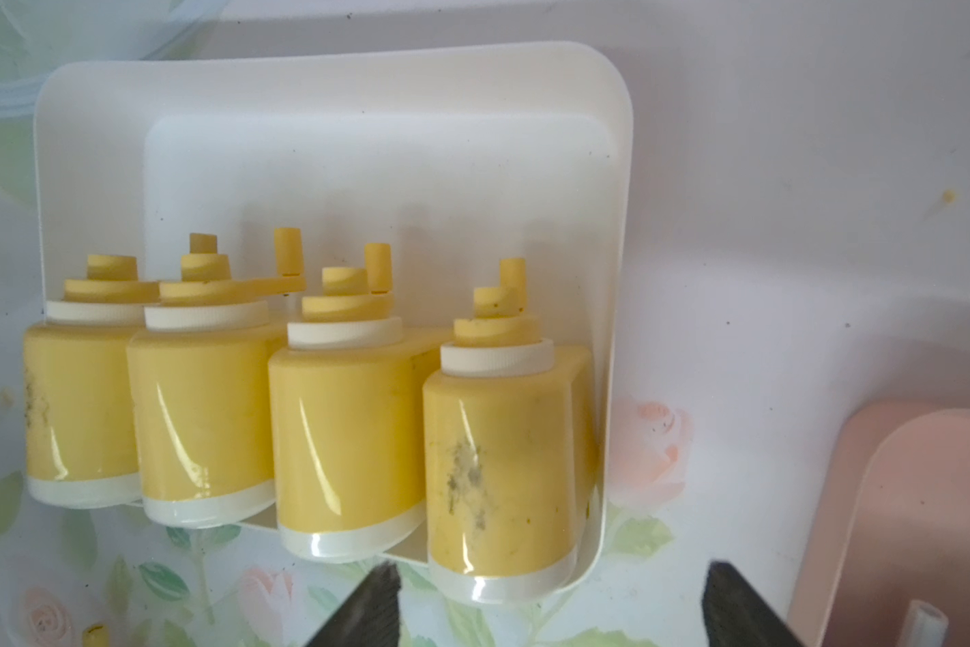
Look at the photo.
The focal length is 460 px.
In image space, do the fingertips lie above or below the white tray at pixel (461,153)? below
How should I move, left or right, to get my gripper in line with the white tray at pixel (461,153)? left
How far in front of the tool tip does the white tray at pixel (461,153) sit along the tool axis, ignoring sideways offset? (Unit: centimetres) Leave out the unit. 15.4
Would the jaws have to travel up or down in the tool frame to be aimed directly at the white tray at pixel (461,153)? up
